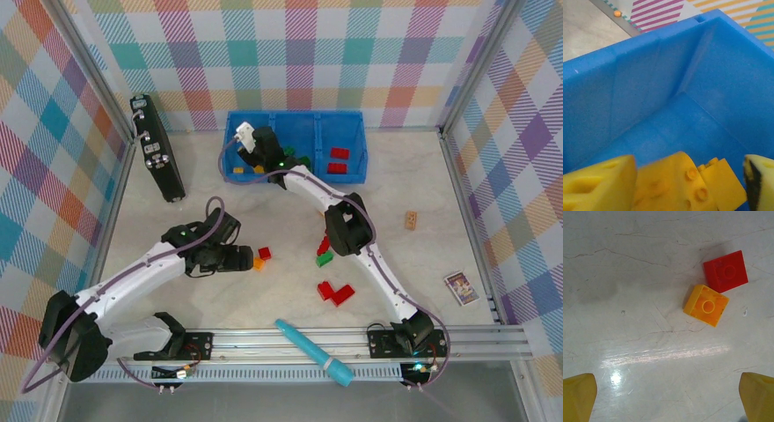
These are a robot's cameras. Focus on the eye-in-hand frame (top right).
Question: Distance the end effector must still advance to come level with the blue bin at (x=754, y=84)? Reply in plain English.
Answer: In the gripper's forward direction, the gap from the tips to the blue bin at (x=754, y=84) measures 10.4 cm.

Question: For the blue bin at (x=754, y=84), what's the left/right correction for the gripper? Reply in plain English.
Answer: The lateral move that lines the hand up with the blue bin at (x=754, y=84) is 6.3 cm right.

